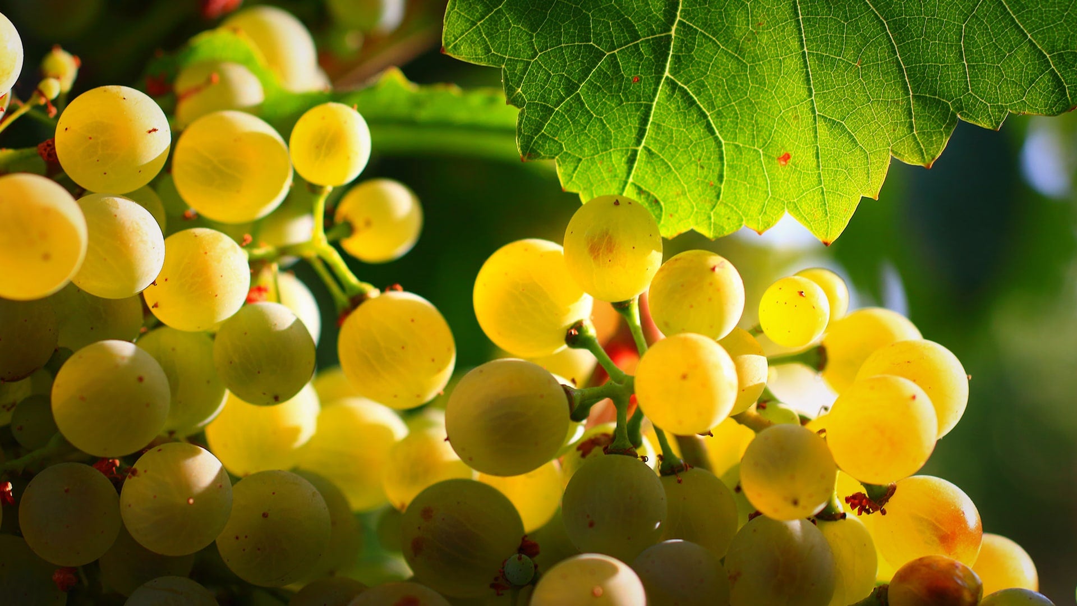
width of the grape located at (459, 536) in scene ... 1.5 cm.
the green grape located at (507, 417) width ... 1.5 cm.
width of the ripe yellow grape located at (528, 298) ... 1.6 cm.
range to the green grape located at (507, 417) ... 12.4 cm.
